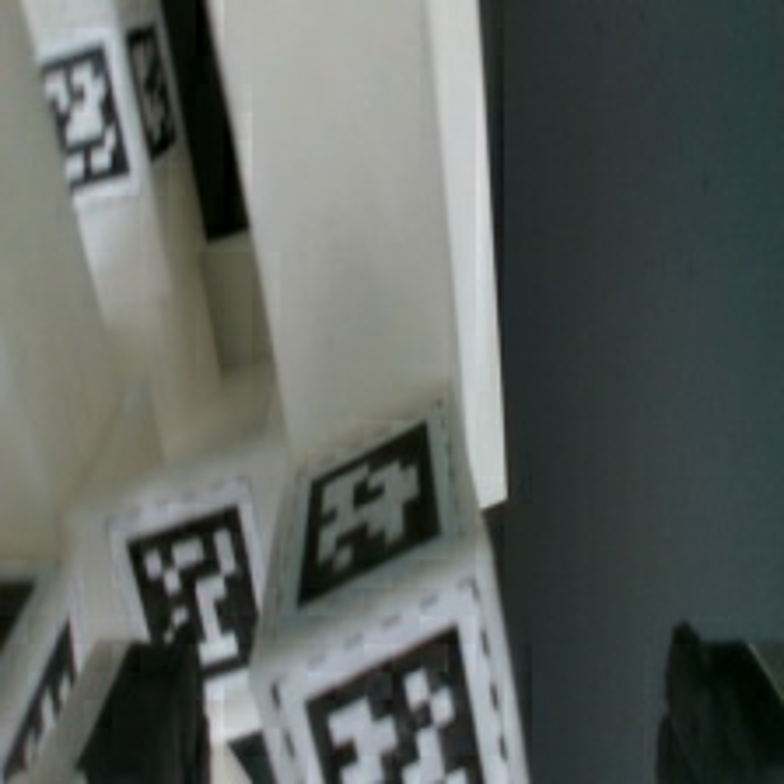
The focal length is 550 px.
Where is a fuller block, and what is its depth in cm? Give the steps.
Position in the image: (379, 656)
Edge pixels: (262, 629), (493, 592)
Span in pixels = sqrt((493 - 262)^2 + (629 - 592)^2) = 234 px
True span: about 2.8 cm
Depth = focal length * true span / span in pixels = 550 * 2.8 / 234 = 6.6 cm
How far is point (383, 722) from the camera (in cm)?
6.8
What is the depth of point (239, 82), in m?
0.079
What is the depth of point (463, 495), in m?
0.073
